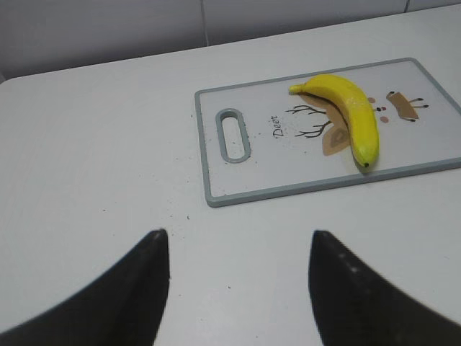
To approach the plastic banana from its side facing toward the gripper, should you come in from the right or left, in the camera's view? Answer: left
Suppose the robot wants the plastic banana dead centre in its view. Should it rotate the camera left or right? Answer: right
